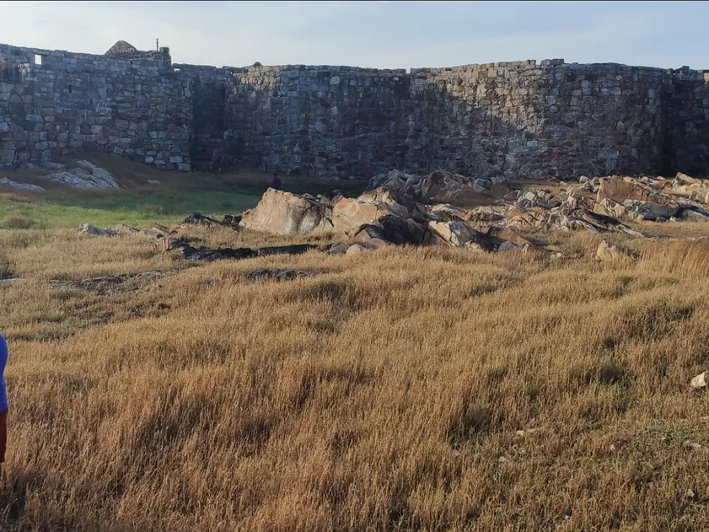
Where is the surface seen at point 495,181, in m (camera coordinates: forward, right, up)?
(23.45, 4.14, 2.47)

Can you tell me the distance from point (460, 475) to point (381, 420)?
2.70 ft

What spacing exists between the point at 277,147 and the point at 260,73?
2696 mm

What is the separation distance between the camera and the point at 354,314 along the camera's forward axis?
8441 mm

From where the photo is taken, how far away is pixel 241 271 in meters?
10.8

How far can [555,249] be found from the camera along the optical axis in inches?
488

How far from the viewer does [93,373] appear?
6.29 metres

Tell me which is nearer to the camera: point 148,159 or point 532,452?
point 532,452

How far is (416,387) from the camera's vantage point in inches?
231

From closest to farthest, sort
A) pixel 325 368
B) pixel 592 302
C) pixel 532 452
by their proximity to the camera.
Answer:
pixel 532 452
pixel 325 368
pixel 592 302

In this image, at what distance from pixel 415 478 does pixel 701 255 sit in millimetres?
6841

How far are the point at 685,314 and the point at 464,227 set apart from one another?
610 cm

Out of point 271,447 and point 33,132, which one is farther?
point 33,132

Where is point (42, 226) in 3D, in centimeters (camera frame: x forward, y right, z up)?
(1669, -640, 81)

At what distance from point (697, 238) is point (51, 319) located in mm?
9698

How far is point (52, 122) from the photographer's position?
2658 cm

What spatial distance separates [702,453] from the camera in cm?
473

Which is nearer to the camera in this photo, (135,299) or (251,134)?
(135,299)

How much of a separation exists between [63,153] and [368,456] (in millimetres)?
24403

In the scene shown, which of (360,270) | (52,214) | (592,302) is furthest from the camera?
(52,214)

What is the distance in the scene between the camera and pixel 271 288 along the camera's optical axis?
9.29 m

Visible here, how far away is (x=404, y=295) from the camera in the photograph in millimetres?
8902

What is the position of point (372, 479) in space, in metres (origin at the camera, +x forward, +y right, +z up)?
(4.46, 0.10, -1.19)
